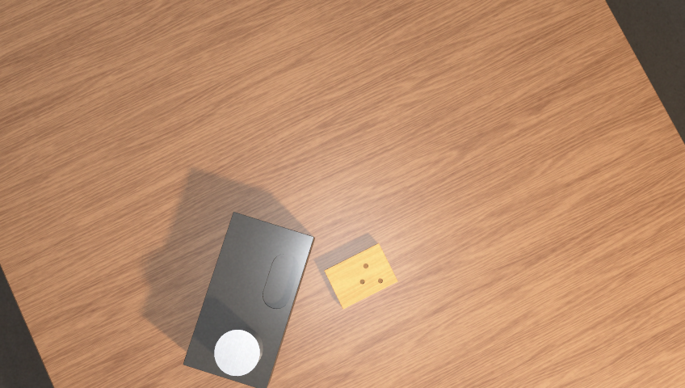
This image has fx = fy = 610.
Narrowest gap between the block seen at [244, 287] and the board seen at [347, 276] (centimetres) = 2
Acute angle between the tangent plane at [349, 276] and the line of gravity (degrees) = 90
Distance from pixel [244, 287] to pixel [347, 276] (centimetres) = 12
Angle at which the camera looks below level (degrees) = 84
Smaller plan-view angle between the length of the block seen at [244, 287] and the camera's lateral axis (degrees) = 73
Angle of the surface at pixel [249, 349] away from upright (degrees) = 90
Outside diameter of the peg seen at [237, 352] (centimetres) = 4
